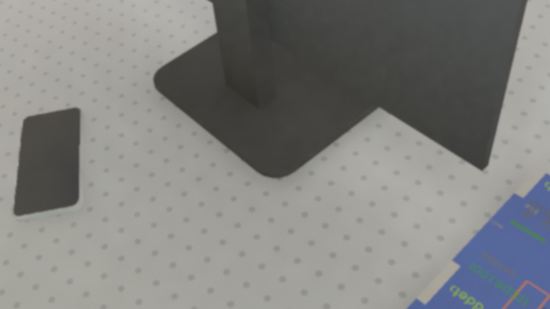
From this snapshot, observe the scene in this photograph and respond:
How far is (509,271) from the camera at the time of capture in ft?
1.85

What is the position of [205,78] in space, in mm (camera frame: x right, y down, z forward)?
(-77, -85, 743)

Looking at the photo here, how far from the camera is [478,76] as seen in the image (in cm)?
47.9

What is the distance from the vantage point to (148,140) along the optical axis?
70.1 cm

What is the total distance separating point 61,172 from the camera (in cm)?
66.9

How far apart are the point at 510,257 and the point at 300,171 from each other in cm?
20.0

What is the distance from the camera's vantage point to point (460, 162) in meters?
0.65

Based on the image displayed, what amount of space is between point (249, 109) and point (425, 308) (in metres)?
0.27

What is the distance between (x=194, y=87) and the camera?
0.73 m

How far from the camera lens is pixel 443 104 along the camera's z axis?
0.52 m

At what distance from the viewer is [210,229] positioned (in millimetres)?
621

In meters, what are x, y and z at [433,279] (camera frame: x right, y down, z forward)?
(0.130, 0.102, 0.575)

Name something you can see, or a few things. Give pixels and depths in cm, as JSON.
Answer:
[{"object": "phone", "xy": [50, 165], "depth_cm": 67.6}]
